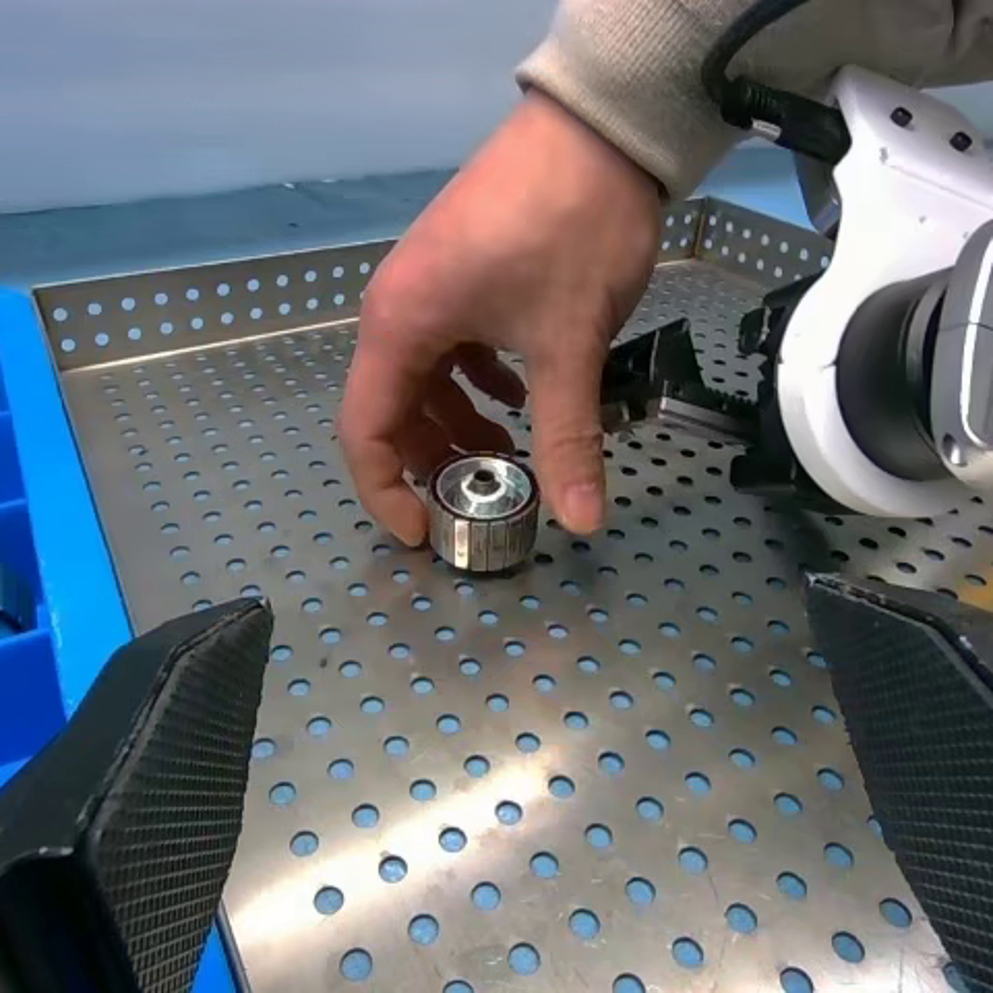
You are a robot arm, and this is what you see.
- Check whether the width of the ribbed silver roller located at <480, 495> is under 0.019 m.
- no
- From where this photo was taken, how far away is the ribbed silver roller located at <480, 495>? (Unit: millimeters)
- The ribbed silver roller located at <480, 495> sits about 273 mm away.
